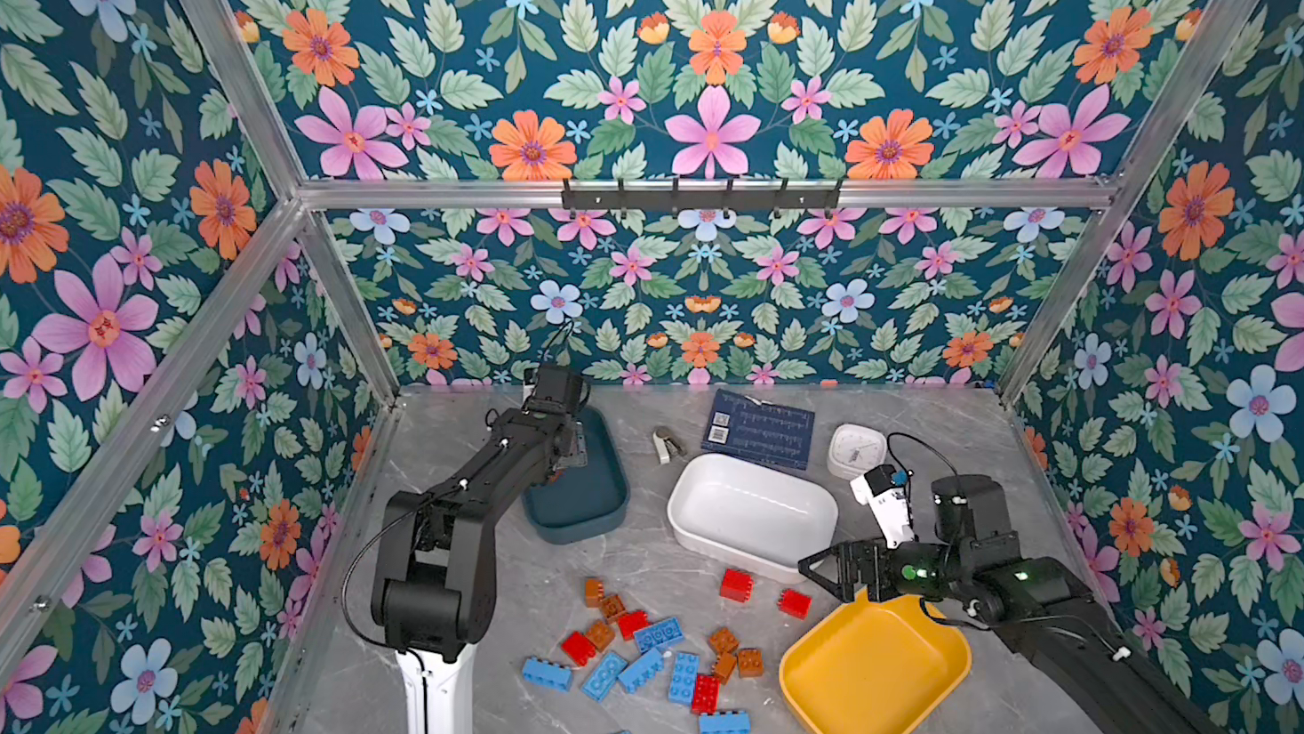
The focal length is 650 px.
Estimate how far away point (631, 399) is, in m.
1.211
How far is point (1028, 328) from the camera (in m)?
1.150
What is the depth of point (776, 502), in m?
1.046
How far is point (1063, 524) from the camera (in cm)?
109.5
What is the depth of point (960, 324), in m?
1.149
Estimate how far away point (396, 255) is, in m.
1.039
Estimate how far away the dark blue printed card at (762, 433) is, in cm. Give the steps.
Actual size ≈ 19.0 cm
Edges: (709, 421), (815, 445)
Size in the image = √((815 − 709)² + (445 − 421)²) = 109 px
Distance from the camera = focal length × actual size / size in the image = 650 × 19.0 / 109 = 113.3 cm
